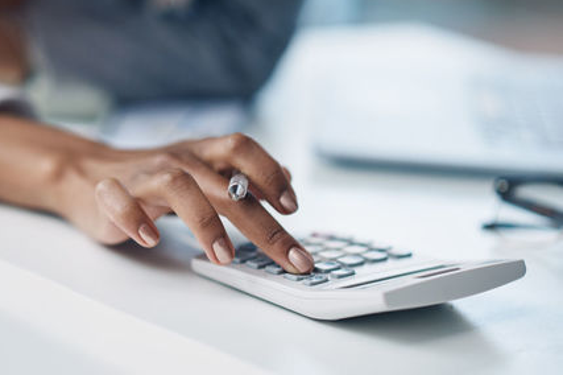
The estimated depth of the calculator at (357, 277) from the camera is 47.9 cm.
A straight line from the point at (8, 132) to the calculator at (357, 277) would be 28.2 cm long.
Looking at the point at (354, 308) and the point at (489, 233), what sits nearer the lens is the point at (354, 308).
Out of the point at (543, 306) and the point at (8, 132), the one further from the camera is the point at (8, 132).
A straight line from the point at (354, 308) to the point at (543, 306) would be 10.6 cm long.
